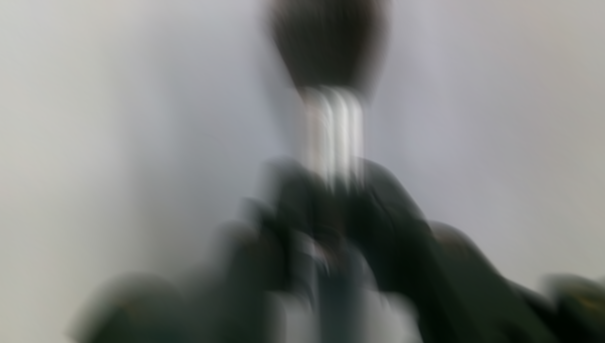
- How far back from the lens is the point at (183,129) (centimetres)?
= 12.5
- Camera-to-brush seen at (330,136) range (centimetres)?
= 8.5
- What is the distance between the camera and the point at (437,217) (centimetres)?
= 12.5
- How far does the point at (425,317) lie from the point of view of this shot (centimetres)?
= 6.7
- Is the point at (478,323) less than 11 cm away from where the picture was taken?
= Yes
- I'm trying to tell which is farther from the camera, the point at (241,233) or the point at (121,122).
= point at (121,122)
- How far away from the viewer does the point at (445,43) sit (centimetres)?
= 12.2
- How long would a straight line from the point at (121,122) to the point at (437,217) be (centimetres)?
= 13.3
